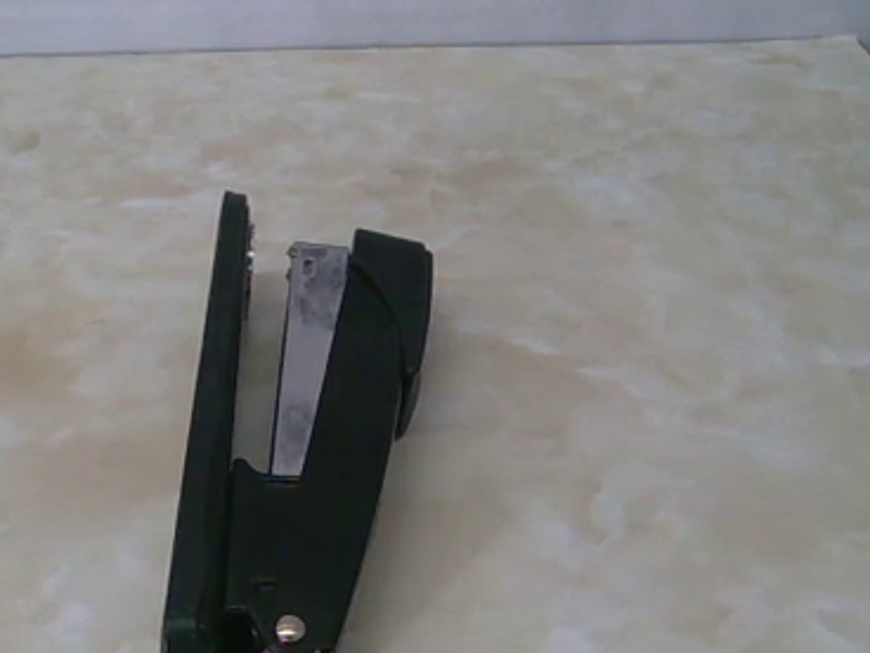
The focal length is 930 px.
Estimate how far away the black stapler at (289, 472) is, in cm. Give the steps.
Actual size ≈ 4.3 cm
Edge pixels: (186, 458), (380, 485)
Size in the image = √((380 − 186)² + (485 − 458)²) = 196 px
Depth = focal length × actual size ÷ size in the image = 930 × 4.3 ÷ 196 = 20.4 cm
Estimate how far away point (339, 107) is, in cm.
39.2
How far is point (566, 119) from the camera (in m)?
0.382
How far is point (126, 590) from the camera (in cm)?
22.0
